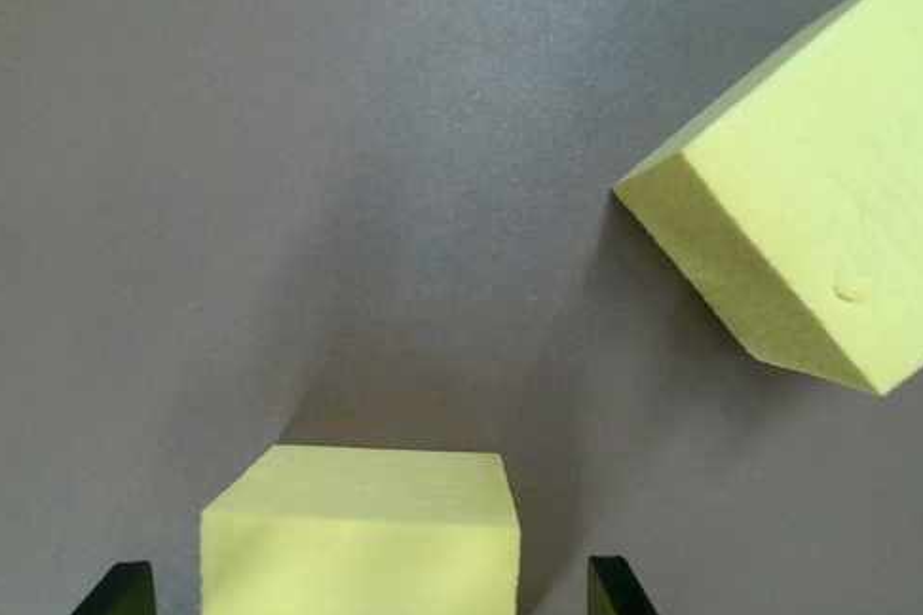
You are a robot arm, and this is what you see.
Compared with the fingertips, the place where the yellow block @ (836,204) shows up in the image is higher.
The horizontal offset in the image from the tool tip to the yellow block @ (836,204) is 3 in to the right.
